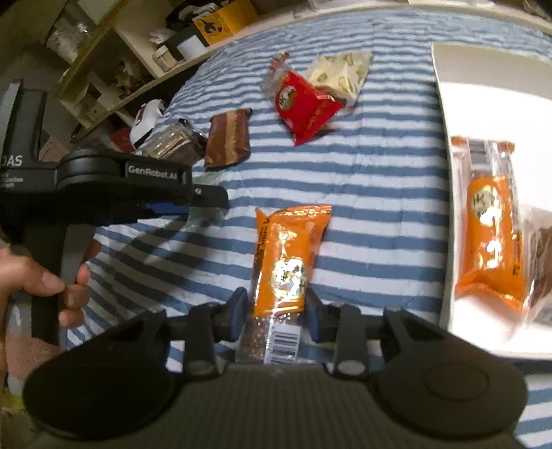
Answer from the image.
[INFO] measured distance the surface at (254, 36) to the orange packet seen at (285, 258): 20.4 inches
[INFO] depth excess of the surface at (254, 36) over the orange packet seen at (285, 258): 11.0 inches
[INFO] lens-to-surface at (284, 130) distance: 10.0 inches
